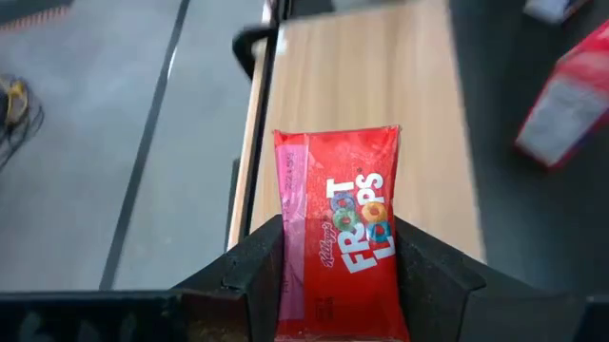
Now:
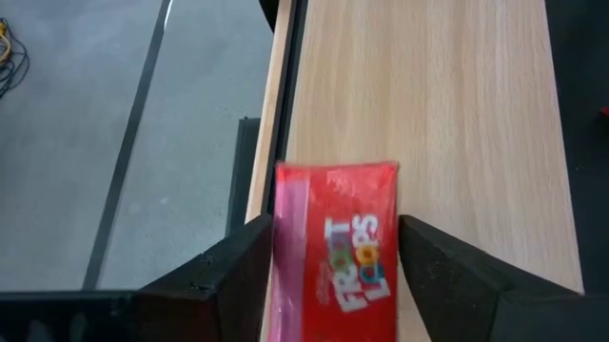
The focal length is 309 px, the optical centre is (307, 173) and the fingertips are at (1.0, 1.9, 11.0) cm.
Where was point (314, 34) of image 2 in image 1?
[279, 84]
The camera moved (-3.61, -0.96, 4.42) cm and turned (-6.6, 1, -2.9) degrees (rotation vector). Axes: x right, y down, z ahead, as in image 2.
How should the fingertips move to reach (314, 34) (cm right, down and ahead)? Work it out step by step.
In image 1: (279, 84)
Lens distortion: small
Corrected for the turn = (279, 84) rotated by (6.6, -1, 2.9) degrees = (278, 42)
Parallax in x = 278 - 314 = -36 px
Pixels from centre = 278 - 307 = -29 px
Depth = (focal length * move right - pixels from centre * move ahead) / parallax = (309 * (-3.61) - (-29) * 4.42) / (-36) = (-1115.49 - (-128.18)) / (-36) = -987.31 / (-36) = 27.4 cm
Right of the camera = (x - centre x) * depth / focal length = (314 - 307) * 27.4 / 309 = 0.6 cm
Down from the camera = (y - centre y) * depth / focal length = (34 - 173) * 27.4 / 309 = -12.3 cm
From the fingertips = (right, down, depth) - fingertips = (0.6, -12.3, 27.4) - (1.0, 1.9, 11.0) = (-0.4, -14.2, 16.4) cm
Between the fingers? no
